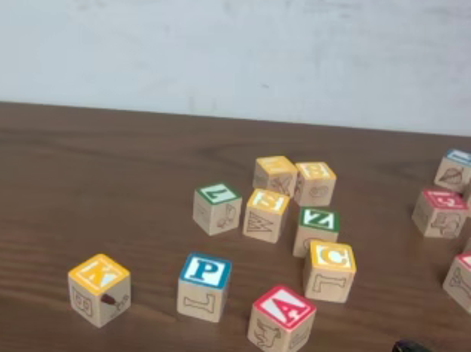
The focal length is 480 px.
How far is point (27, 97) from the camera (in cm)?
64.4
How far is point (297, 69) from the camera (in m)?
0.577
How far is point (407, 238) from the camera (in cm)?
41.0
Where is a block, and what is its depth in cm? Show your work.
Position in the image: (283, 311)
Edges: (254, 303), (306, 340)
Size in the image = sqrt((306 - 254)^2 + (340 - 303)^2) = 64 px
Physical size ≈ 4.0 cm
Distance = focal length * physical size / size in the image = 480 * 4.0 / 64 = 30.0 cm
